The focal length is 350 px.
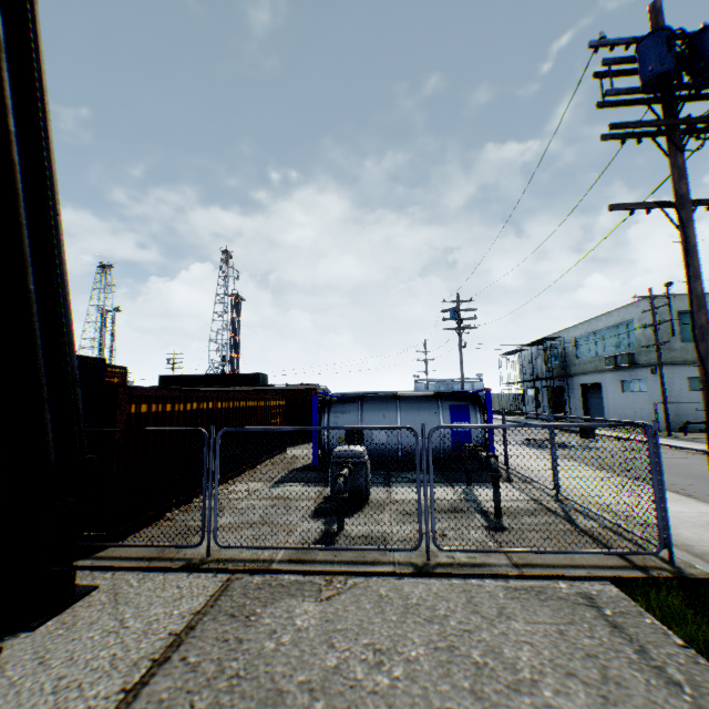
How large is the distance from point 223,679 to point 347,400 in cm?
1155

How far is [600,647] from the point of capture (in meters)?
3.03

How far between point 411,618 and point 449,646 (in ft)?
1.57

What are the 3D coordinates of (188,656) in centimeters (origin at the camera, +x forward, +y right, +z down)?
(300, -140, 256)

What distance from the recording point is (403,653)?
300 cm

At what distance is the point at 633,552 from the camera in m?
5.61

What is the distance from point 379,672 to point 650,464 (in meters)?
5.53

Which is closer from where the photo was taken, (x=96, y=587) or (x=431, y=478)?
(x=96, y=587)

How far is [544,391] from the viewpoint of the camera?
4412cm

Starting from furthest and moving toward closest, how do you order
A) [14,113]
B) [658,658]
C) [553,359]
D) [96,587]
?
1. [553,359]
2. [96,587]
3. [14,113]
4. [658,658]

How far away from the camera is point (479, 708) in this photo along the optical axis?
2.45 metres

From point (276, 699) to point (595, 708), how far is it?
2221 mm

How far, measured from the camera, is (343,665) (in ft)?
9.42

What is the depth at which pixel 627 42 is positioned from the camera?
267 inches

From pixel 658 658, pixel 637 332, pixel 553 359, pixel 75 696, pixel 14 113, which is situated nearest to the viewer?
pixel 75 696

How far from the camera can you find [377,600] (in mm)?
3783

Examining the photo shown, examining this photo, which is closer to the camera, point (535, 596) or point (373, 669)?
point (373, 669)

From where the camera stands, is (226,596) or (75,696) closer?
(75,696)

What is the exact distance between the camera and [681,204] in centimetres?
614

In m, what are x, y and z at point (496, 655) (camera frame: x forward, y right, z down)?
(2.96, 1.19, 2.51)

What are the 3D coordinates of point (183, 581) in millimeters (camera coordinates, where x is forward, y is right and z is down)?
(4277, -2065, 2733)

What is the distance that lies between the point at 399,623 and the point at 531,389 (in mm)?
47513

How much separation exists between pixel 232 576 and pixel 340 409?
32.0 feet
